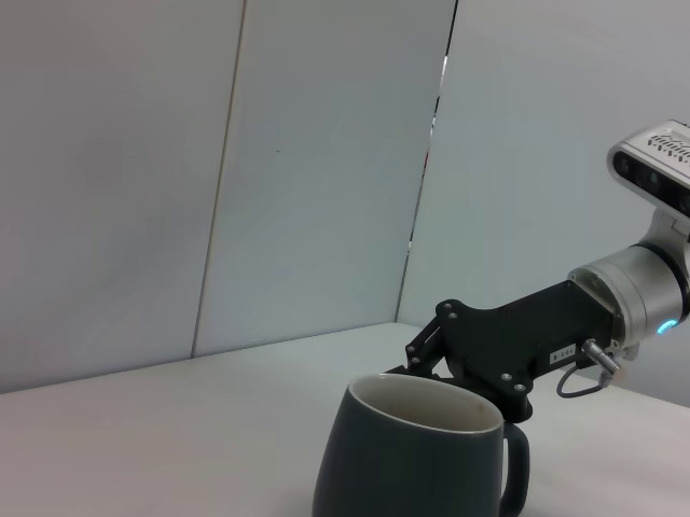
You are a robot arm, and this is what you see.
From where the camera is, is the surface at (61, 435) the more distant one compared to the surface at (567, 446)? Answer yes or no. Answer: no
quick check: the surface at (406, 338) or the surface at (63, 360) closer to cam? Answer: surface at (63, 360)
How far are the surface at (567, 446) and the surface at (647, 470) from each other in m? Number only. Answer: 0.062
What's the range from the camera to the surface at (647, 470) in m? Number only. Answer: 0.537
